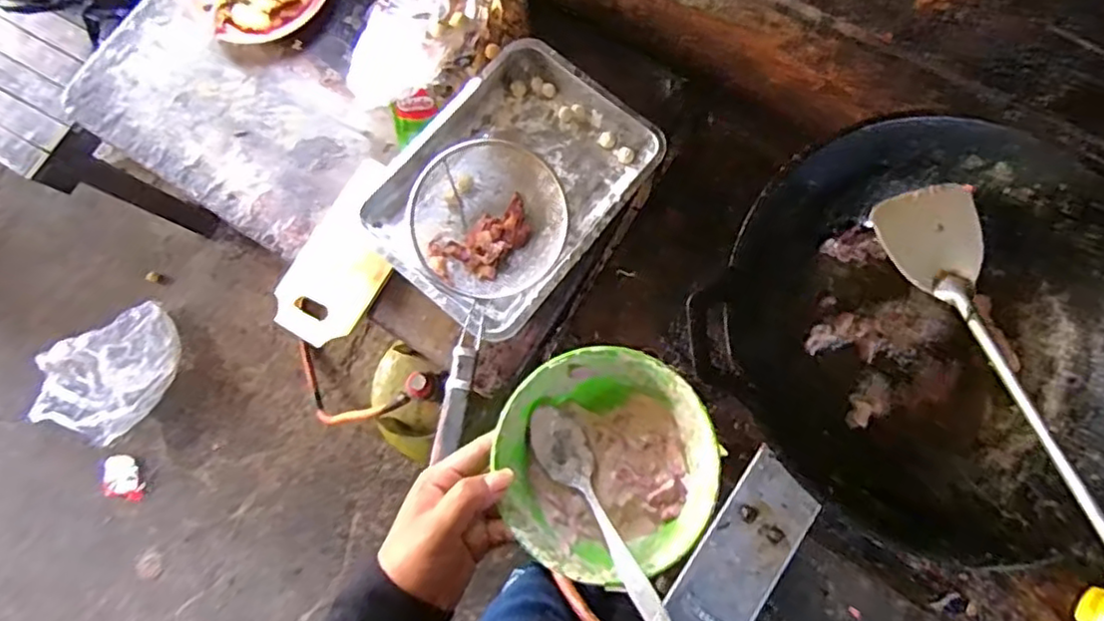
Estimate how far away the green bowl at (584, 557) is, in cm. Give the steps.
Endpoints: (604, 345), (605, 589)
True size ≈ 17.0 cm
Size in pixels = √((605 − 604)² + (589 − 345)²) = 244 px
Focal length ≈ 640 px
Distance = focal length × true size / size in pixels = 640 × 17.0 / 244 = 44.6 cm
